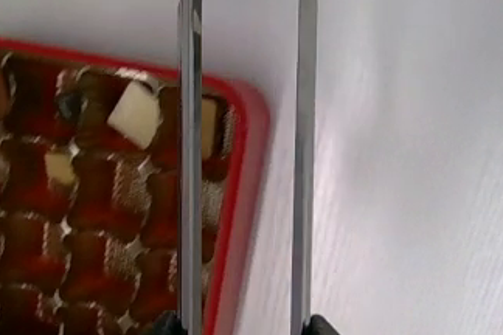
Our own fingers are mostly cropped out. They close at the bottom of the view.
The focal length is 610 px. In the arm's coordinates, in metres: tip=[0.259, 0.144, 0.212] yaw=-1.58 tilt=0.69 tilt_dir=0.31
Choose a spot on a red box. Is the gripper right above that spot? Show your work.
Red box: pixel (42, 264)
Going straight down, the gripper lands at: (337, 205)
Error right in the image ≈ -0.171 m
Error up in the image ≈ -0.040 m
Image right, in the arm's axes = (cos(yaw), sin(yaw)) = (cos(-1.58), sin(-1.58)) = (-0.009, -1.000)
Image up, in the arm's axes = (-sin(yaw), cos(yaw)) = (1.000, -0.009)
Move = error right * image right + error up * image up = -0.171 * (-0.009, -1.000) + (-0.040) * (1.000, -0.009) = (-0.038, 0.171) m
New position = tip + move = (0.259, 0.144) + (-0.038, 0.171) = (0.221, 0.315) m
Length of the move = sqrt((-0.038)^2 + 0.171^2) = 0.175 m
Lined up (within 0.02 m)? 0.175 >= 0.02, so no
